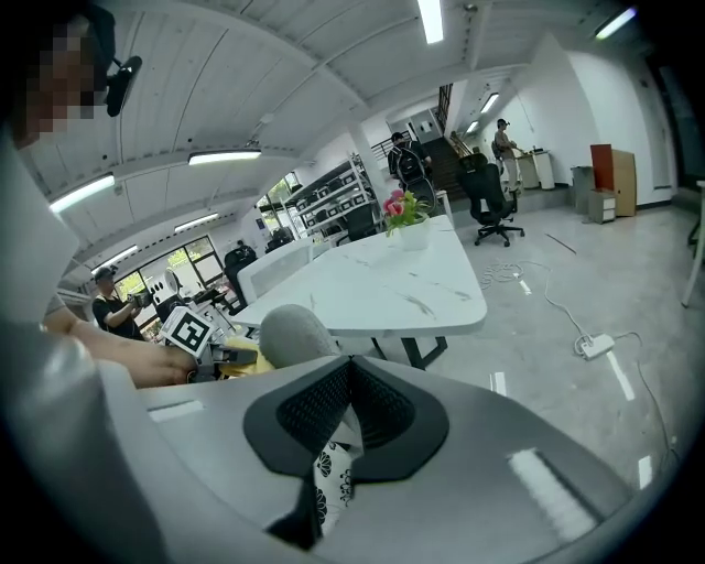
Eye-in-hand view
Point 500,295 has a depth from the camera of 1.01 m.
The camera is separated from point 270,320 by 0.29 m.
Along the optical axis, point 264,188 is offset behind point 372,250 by 3.47 m.
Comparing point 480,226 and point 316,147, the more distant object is point 316,147.
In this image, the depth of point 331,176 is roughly 3.05 m.
